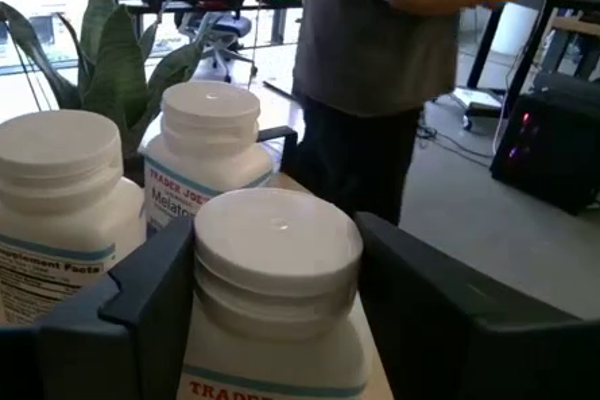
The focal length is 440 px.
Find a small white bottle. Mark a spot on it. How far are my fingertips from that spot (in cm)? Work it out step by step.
Where the fingertips would meet: pixel (280, 233), depth ~ 10.9 cm
Small white bottle: pixel (279, 344), depth ~ 8.8 cm
Forward = object depth - fingertip depth = 8.8 - 10.9 = -2.1 cm
Right of the fingertips ~ -0.2 cm
Down from the fingertips ~ 1.9 cm
Straight-line distance = sqrt(forward**2 + right**2 + down**2) = sqrt((-2.1)**2 + (-0.2)**2 + 1.9**2) = 2.8 cm
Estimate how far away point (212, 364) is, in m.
0.094
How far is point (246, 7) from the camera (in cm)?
237.9
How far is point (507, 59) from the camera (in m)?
3.584
